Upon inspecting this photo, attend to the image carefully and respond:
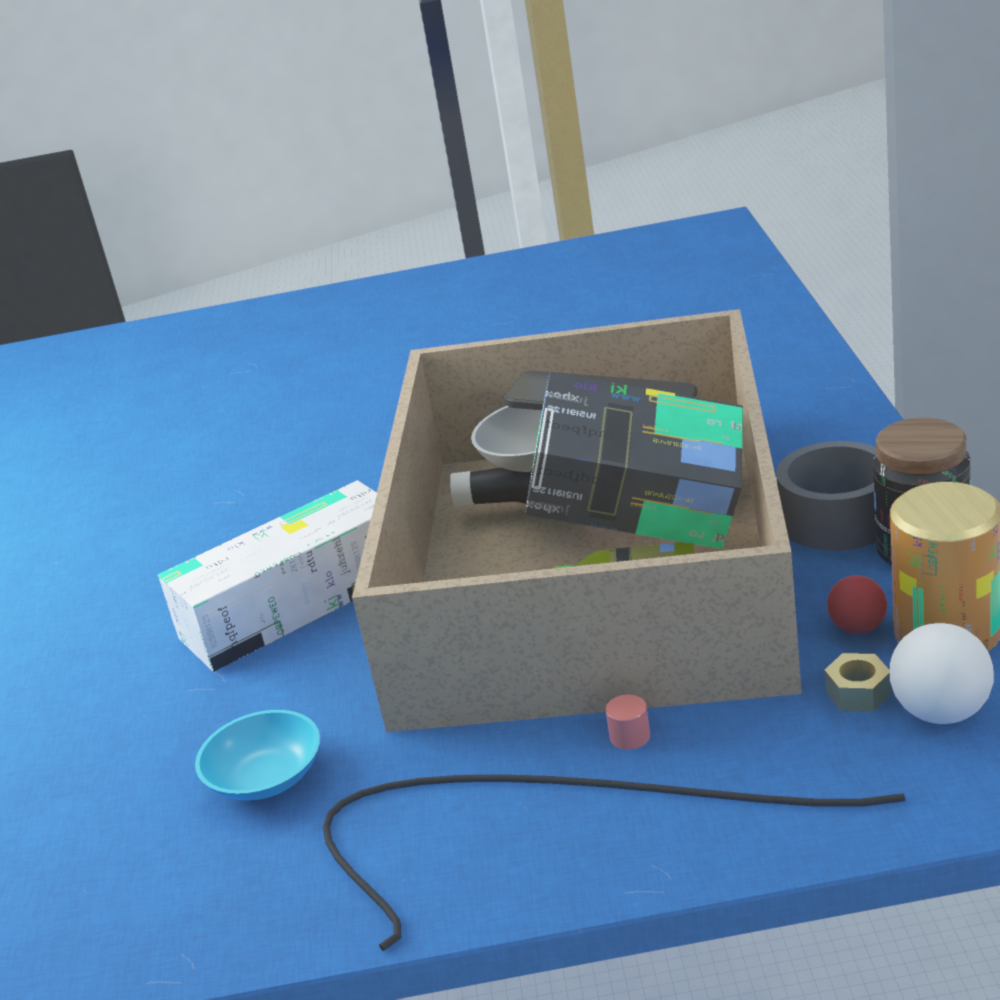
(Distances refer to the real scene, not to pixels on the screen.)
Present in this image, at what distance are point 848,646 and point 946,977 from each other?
97.5cm

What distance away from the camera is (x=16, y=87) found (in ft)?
13.211

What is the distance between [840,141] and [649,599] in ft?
12.804

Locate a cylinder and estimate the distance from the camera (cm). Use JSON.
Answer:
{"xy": [628, 722], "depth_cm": 103.0}

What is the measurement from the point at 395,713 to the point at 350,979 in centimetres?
22.8

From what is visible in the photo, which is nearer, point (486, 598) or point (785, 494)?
point (486, 598)

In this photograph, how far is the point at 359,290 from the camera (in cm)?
186.0

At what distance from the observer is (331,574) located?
4.060 ft

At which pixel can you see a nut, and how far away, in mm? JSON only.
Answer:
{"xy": [858, 682], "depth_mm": 1034}

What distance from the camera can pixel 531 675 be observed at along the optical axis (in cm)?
106.9

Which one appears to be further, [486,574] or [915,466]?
[486,574]

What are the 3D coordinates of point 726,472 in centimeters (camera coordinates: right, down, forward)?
(16.9, -2.1, 112.6)

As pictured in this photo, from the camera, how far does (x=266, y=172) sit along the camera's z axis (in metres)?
4.394

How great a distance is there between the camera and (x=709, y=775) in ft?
3.305

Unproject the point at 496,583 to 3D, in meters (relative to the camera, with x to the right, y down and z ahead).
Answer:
(-0.002, 0.057, 1.030)

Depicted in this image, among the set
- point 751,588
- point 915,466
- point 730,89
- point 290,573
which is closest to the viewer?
point 751,588

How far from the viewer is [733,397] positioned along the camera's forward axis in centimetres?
138.2

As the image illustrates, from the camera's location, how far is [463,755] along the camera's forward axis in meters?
1.066

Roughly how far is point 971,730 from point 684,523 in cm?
26.2
